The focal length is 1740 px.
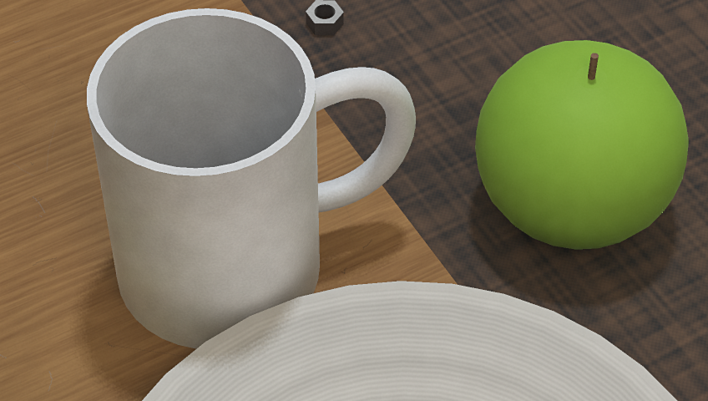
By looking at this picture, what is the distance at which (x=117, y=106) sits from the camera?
1.842 feet

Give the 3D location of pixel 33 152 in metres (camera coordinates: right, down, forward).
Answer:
(-0.118, -0.018, 0.639)

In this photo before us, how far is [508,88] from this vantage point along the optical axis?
582 mm

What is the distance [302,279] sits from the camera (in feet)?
1.905

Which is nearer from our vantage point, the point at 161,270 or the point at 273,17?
the point at 161,270

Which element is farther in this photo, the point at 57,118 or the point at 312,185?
the point at 57,118

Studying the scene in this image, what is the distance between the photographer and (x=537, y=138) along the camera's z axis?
56.7 centimetres

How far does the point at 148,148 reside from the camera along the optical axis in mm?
592

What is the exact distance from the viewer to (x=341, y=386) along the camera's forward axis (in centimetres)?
56.3

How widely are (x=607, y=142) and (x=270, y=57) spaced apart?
0.369ft

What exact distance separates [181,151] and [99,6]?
0.364ft

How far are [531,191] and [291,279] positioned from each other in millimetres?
84

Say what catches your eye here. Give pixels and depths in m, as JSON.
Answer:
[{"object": "mug", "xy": [240, 212], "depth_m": 0.530}]

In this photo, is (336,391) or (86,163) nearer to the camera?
(336,391)

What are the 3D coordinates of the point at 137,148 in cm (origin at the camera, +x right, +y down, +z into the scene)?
(-7.3, -1.8, 58.6)

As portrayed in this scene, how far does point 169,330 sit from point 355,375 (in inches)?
2.57

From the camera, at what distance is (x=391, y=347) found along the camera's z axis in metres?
0.568

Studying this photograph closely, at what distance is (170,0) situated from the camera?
690 mm
